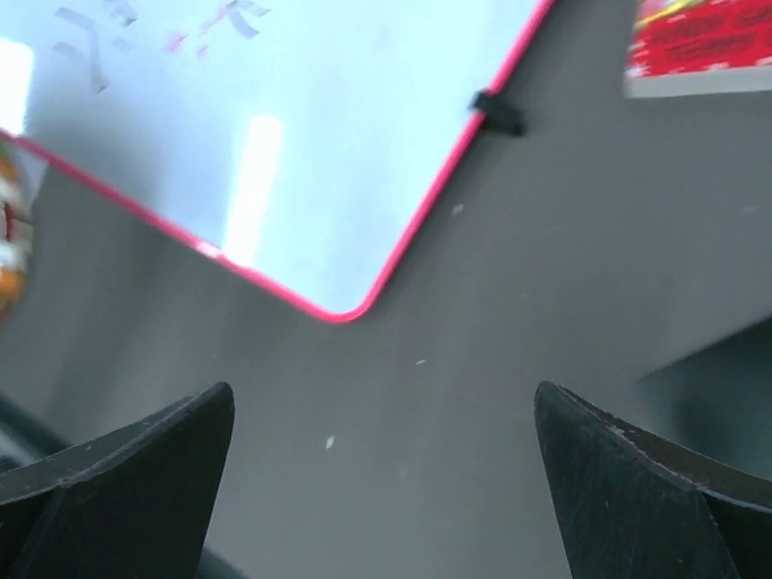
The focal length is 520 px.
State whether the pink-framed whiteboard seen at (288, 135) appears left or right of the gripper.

Left.

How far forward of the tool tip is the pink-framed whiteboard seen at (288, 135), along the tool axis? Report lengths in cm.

22.0 centimeters.

